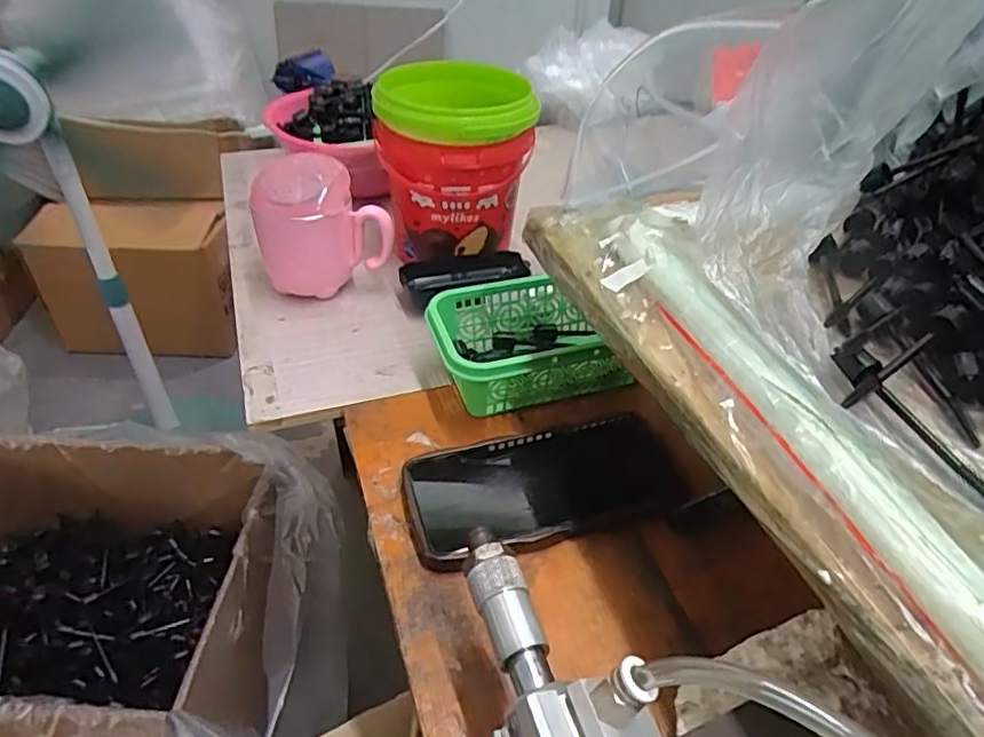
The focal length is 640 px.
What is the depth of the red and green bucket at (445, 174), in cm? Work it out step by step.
Endpoints: (453, 61), (453, 256)
Real span ≈ 17.5 cm
Span in pixels = 256 - 61 = 195 px
Distance from the camera = focal length * real span / span in pixels = 640 * 17.5 / 195 = 57.4 cm
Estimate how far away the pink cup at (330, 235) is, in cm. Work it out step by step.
Endpoints: (321, 154), (321, 299)
Real span ≈ 12.4 cm
Span in pixels = 299 - 154 = 145 px
Distance from the camera = focal length * real span / span in pixels = 640 * 12.4 / 145 = 54.7 cm
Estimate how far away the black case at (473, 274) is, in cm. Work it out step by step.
Endpoints: (405, 289), (519, 253)
Real span ≈ 10.9 cm
Span in pixels = sqrt((519 - 405)^2 + (289 - 253)^2) = 120 px
Distance from the camera = focal length * real span / span in pixels = 640 * 10.9 / 120 = 58.1 cm
